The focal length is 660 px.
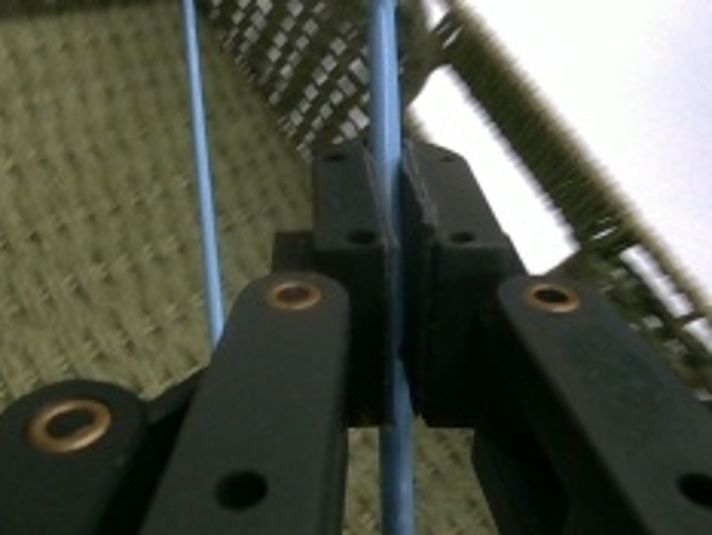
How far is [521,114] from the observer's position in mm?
206

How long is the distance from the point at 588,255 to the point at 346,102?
0.12 metres

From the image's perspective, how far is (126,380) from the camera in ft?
0.71

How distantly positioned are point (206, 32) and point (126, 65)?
4.9 cm

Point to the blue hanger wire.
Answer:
(386, 108)

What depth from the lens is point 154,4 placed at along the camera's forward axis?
0.31 m

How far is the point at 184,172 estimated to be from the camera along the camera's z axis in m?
0.27

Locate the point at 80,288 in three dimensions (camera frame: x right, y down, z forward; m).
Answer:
(-0.094, 0.007, 0.225)

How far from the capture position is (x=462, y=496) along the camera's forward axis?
0.832 feet

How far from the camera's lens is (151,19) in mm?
301

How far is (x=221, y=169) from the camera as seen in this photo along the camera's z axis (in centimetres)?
27.8

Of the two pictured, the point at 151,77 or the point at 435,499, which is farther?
the point at 151,77

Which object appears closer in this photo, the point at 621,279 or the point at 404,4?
the point at 621,279

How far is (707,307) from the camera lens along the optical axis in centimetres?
18.6

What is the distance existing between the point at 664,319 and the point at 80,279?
188mm

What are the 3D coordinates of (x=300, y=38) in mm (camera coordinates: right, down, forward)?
(-23, -96, 275)

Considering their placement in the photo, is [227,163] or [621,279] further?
[227,163]

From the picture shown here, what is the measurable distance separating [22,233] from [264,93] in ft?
0.43
